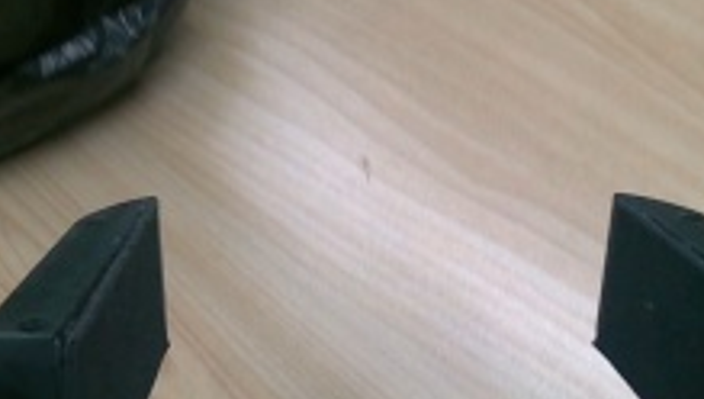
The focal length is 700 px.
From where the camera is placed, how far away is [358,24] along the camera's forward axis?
0.300 metres

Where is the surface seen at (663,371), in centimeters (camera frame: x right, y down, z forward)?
(3.9, 2.1, 8.9)

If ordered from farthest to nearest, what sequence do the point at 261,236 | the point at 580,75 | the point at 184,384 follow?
the point at 580,75 > the point at 261,236 > the point at 184,384

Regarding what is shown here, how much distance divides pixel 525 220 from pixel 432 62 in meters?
0.080

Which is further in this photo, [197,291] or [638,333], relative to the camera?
[197,291]

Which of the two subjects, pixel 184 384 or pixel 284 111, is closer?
pixel 184 384

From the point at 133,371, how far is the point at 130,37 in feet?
0.564

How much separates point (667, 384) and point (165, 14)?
20.5cm

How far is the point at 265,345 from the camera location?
22.4 centimetres

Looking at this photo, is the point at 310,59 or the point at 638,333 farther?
the point at 310,59

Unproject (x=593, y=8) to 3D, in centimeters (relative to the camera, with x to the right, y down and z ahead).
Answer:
(10.6, -8.5, 31.3)

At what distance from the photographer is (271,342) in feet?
0.737

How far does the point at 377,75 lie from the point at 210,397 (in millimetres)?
143

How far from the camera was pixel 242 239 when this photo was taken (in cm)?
24.3

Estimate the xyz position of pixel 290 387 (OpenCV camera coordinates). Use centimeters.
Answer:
(-1.9, 5.9, 21.8)

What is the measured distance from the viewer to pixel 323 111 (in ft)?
0.902

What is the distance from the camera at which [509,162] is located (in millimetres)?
267

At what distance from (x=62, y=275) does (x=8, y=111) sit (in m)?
0.169

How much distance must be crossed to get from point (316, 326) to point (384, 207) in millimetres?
51

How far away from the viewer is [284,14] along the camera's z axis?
0.301 metres

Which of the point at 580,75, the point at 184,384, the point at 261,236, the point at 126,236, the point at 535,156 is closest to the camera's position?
the point at 126,236

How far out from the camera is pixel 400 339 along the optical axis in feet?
0.749

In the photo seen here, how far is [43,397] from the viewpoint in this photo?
0.066 meters
